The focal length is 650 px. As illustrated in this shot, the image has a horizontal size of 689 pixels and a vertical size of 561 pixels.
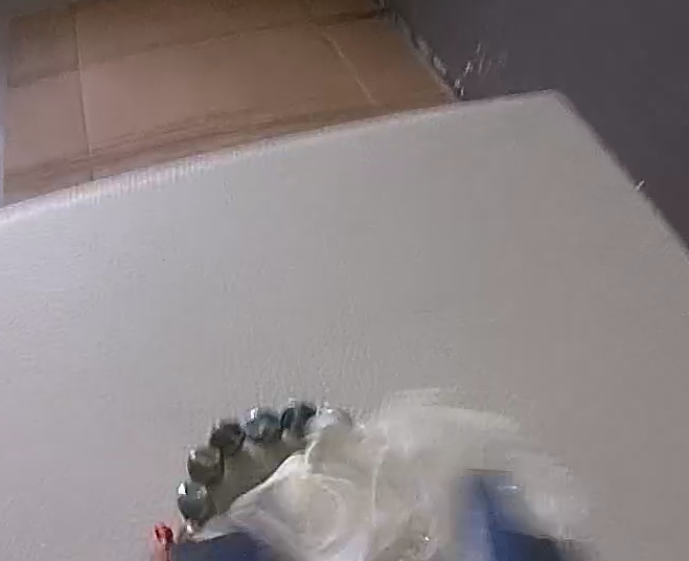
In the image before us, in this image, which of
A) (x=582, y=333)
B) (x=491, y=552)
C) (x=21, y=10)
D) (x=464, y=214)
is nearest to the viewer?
(x=491, y=552)

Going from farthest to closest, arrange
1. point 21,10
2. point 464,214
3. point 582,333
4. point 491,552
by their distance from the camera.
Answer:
1. point 21,10
2. point 464,214
3. point 582,333
4. point 491,552

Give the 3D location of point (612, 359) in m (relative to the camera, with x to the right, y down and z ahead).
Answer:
(0.080, 0.023, 0.179)

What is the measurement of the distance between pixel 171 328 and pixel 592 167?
0.161 m

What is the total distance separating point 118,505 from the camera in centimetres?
14.4

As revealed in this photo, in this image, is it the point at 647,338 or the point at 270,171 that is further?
the point at 270,171

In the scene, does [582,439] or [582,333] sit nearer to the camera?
[582,439]

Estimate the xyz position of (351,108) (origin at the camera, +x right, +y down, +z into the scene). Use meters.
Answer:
(0.010, -0.256, 0.937)

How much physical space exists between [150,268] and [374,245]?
2.69 inches

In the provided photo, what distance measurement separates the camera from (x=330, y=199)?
207 millimetres

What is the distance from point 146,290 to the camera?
181mm

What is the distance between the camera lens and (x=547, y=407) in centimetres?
16.9

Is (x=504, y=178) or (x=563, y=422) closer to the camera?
(x=563, y=422)

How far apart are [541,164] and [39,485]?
0.194 metres

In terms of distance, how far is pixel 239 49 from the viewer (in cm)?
101.3

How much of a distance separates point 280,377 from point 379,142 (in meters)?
0.097

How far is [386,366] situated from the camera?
0.173m

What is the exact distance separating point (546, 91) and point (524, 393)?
708mm

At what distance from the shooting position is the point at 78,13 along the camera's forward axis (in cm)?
106.5

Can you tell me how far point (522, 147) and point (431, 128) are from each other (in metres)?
0.035

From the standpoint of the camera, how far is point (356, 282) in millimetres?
189

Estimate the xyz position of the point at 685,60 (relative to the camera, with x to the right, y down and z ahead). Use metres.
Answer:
(0.342, -0.230, 0.562)

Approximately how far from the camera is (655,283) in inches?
7.80
